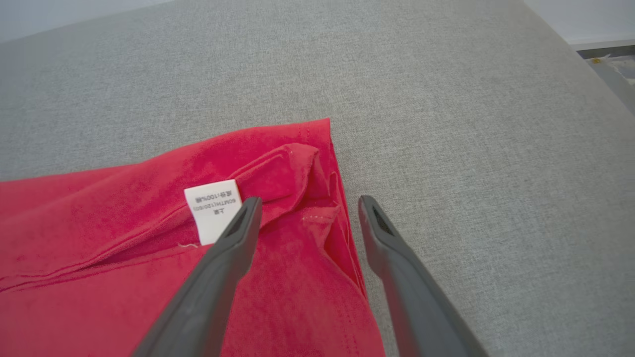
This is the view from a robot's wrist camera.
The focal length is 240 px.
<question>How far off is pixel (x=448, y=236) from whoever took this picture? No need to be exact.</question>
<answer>6 inches</answer>
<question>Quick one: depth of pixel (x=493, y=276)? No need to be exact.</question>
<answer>5 inches</answer>
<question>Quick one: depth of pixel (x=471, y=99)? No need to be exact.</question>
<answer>7 inches</answer>
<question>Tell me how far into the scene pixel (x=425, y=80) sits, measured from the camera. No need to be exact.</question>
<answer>7 inches</answer>
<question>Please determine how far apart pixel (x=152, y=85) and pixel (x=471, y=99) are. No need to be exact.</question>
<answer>10 inches</answer>
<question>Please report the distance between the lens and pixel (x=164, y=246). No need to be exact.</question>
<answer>6 inches</answer>
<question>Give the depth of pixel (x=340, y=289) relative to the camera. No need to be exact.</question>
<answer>5 inches</answer>
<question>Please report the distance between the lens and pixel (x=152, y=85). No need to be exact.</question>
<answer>8 inches</answer>
